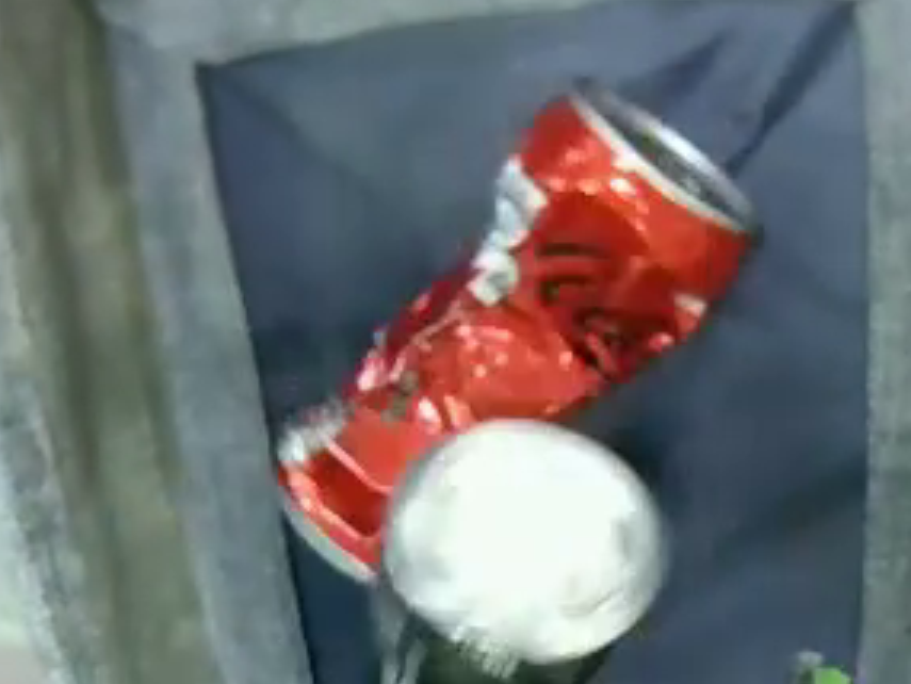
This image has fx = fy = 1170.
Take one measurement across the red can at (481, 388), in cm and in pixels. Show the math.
Real span: about 13.3 cm
Edges: (339, 564), (684, 140)
Span in the image = sqrt((684 - 339)^2 + (564 - 140)^2) = 547 px
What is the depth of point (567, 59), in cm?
26.0
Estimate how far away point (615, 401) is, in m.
0.290
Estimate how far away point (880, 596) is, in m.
0.290
